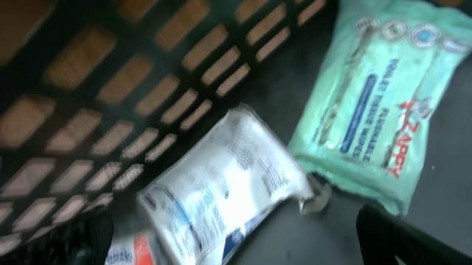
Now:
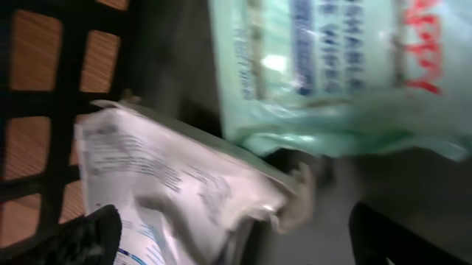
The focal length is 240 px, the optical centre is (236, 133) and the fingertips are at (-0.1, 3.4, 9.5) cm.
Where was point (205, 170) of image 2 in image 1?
[275, 164]
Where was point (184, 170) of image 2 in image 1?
[261, 160]
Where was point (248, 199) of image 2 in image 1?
[296, 187]
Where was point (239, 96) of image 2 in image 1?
[309, 138]
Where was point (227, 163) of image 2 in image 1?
[292, 165]
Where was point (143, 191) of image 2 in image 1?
[220, 162]
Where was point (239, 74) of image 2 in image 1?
[315, 129]
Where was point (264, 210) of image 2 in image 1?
[301, 196]
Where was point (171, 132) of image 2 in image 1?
[269, 139]
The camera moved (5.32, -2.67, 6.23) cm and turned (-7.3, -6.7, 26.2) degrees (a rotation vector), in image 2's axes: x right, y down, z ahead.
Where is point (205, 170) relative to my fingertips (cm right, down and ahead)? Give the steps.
In image 1: (275, 164)
Lens distortion: small
With the camera's turn undone = (275, 164) rotated by (7.3, 6.7, -26.2) degrees = (306, 107)
Parallax in x = 306 - 205 = 101 px
Pixels from centre = 306 - 236 = 70 px
Depth = (focal length * move right - pixels from centre * move ahead) / parallax = (240 * 5.32 - 70 * 6.23) / 101 = (1276.8 - 436.1) / 101 = 840.7 / 101 = 8.3 cm
Right of the camera = (x - centre x) * depth / focal length = (205 - 236) * 8.3 / 240 = -1.1 cm
Down from the camera = (y - centre y) * depth / focal length = (170 - 133) * 8.3 / 240 = 1.3 cm
From the fingertips = (right, down, depth) - fingertips = (-1.1, 1.3, 8.3) - (-0.1, 3.4, 9.5) = (-1.0, -2.1, -1.2) cm
Between the fingers? no
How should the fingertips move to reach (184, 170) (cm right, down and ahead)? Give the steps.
In image 1: (261, 160)
Lens distortion: small
With the camera's turn undone = (261, 160) rotated by (7.3, 6.7, -26.2) degrees = (291, 110)
Parallax in x = 291 - 184 = 107 px
Pixels from centre = 291 - 236 = 55 px
Depth = (focal length * move right - pixels from centre * move ahead) / parallax = (240 * 5.32 - 55 * 6.23) / 107 = (1276.8 - 342.65) / 107 = 934.15 / 107 = 8.7 cm
Right of the camera = (x - centre x) * depth / focal length = (184 - 236) * 8.7 / 240 = -1.9 cm
Down from the camera = (y - centre y) * depth / focal length = (170 - 133) * 8.7 / 240 = 1.3 cm
From the fingertips = (right, down, depth) - fingertips = (-1.9, 1.3, 8.7) - (-0.1, 3.4, 9.5) = (-1.8, -2.1, -0.8) cm
Between the fingers? no
